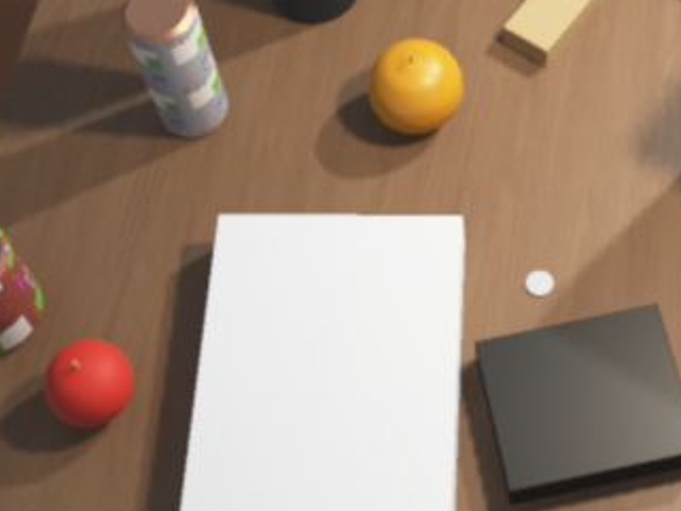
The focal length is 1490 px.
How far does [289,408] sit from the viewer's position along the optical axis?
100.4cm

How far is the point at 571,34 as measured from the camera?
1160 millimetres

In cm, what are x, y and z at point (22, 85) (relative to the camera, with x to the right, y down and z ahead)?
(-25.4, -13.6, 120.2)

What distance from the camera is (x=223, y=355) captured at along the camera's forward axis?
102.7cm

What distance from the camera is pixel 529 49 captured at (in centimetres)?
114.9

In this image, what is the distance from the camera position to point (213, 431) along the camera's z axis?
1003mm

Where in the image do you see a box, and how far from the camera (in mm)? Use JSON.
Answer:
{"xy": [327, 393], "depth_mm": 1005}

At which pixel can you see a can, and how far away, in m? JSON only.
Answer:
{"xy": [175, 58], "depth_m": 1.064}

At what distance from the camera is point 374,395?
3.282ft

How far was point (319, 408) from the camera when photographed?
3.284 feet

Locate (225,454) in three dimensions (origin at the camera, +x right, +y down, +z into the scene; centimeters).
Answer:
(-7.5, 13.1, 99.4)

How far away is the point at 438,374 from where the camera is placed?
100.2 centimetres
